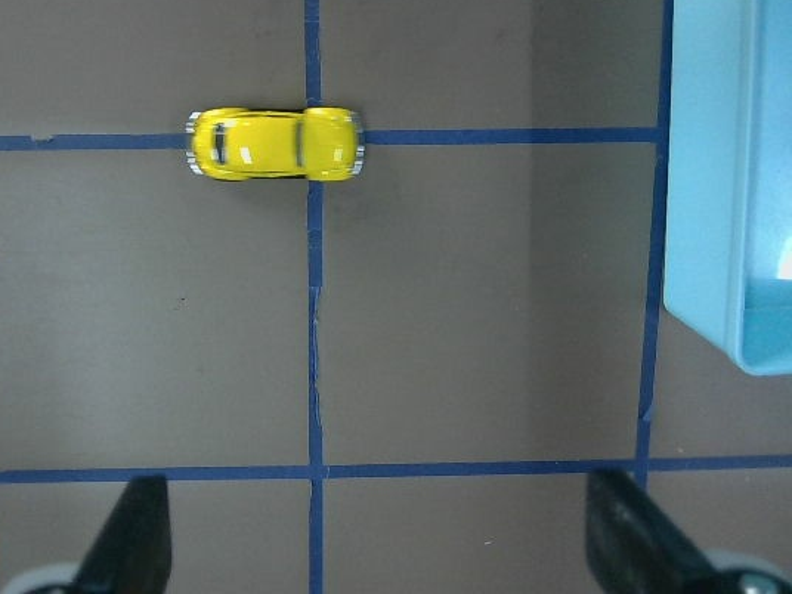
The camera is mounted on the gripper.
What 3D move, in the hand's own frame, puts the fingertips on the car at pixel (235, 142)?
6.8 cm left, 8.8 cm up, 28.8 cm forward

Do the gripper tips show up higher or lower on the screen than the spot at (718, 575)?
Higher

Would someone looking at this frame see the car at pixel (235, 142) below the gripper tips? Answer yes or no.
No

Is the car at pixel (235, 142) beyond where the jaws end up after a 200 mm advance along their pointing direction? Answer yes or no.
Yes

